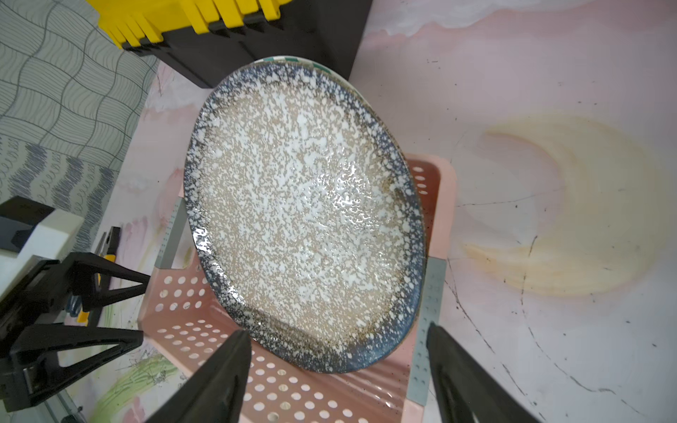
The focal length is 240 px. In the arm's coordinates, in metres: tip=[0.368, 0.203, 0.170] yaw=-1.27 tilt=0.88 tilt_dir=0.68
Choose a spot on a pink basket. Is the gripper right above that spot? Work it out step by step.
Pink basket: at (187, 325)
Spot straight below the gripper: (391, 319)
Error right in the picture ~ -0.238 m
Error up in the picture ~ -0.015 m
Picture right, in the arm's axes = (cos(yaw), sin(yaw)) = (cos(-1.27), sin(-1.27)) = (0.296, -0.955)
Picture up, in the arm's axes = (-sin(yaw), cos(yaw)) = (0.955, 0.296)
Move = error right * picture right + error up * picture up = -0.238 * (0.296, -0.955) + (-0.015) * (0.955, 0.296) = (-0.085, 0.223) m
Target = tip + move = (0.368, 0.203) + (-0.085, 0.223) = (0.283, 0.426) m
Distance to move = sqrt((-0.085)**2 + 0.223**2) = 0.239 m
Lined up (within 0.02 m)? 0.239 >= 0.02, so no
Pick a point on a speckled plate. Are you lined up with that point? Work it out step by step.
Speckled plate: at (306, 218)
Spot straight below the gripper: (391, 319)
Error right in the picture ~ -0.065 m
Error up in the picture ~ 0.079 m
Picture right, in the arm's axes = (cos(yaw), sin(yaw)) = (cos(-1.27), sin(-1.27)) = (0.296, -0.955)
Picture up, in the arm's axes = (-sin(yaw), cos(yaw)) = (0.955, 0.296)
Move = error right * picture right + error up * picture up = -0.065 * (0.296, -0.955) + 0.079 * (0.955, 0.296) = (0.056, 0.085) m
Target = tip + move = (0.368, 0.203) + (0.056, 0.085) = (0.424, 0.288) m
Distance to move = sqrt(0.056**2 + 0.085**2) = 0.102 m
Lined up (within 0.02 m)? 0.102 >= 0.02, so no
